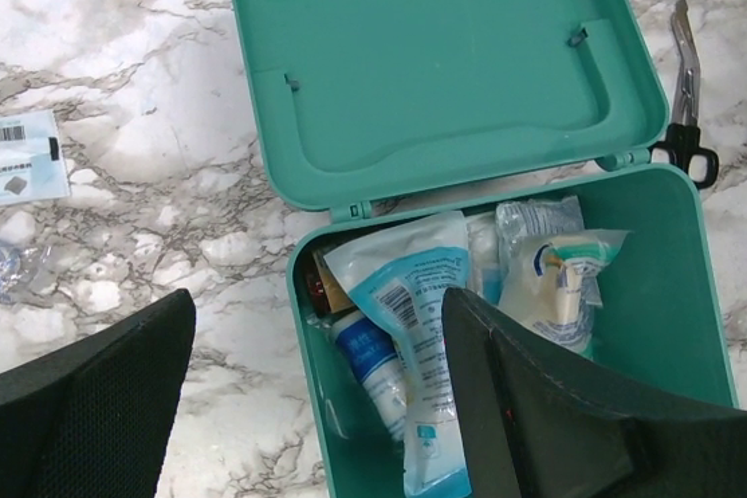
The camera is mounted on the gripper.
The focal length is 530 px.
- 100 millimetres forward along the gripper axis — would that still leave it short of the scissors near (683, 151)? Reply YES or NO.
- YES
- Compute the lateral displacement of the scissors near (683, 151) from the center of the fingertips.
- 10.6 inches right
